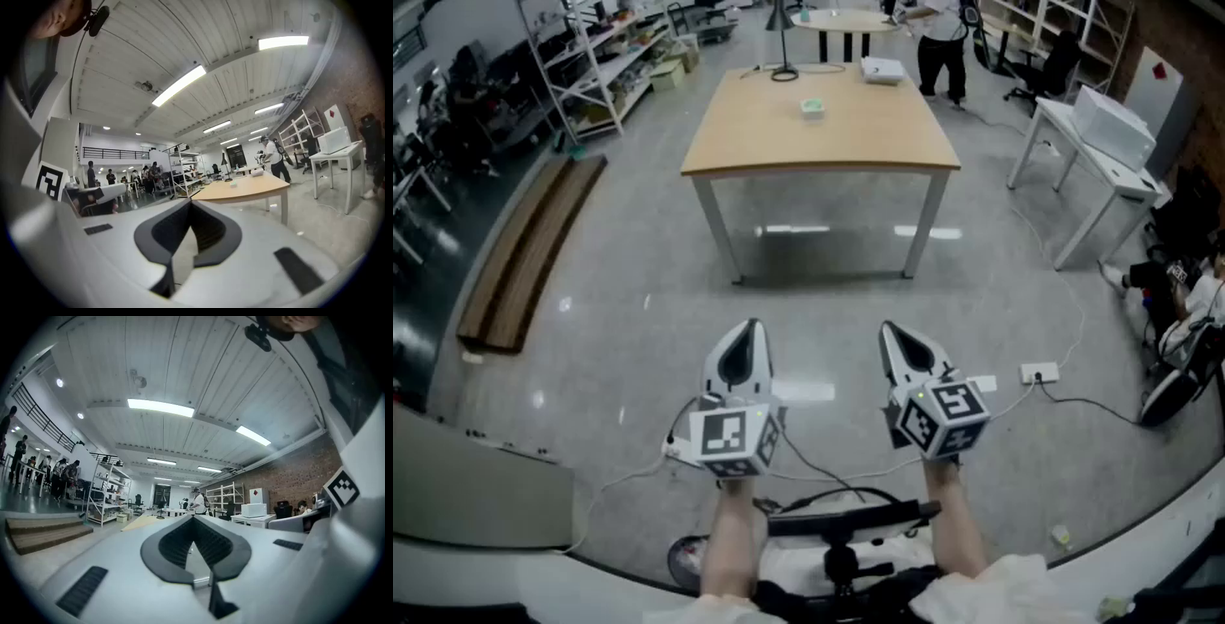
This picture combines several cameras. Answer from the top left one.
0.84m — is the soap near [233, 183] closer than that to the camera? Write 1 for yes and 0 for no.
0
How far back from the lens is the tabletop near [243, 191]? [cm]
80.7cm.
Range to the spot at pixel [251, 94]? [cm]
236.1cm.
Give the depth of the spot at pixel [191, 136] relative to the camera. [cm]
514.1cm.
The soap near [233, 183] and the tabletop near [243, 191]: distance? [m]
0.238m.
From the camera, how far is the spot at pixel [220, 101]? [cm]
263.5cm.
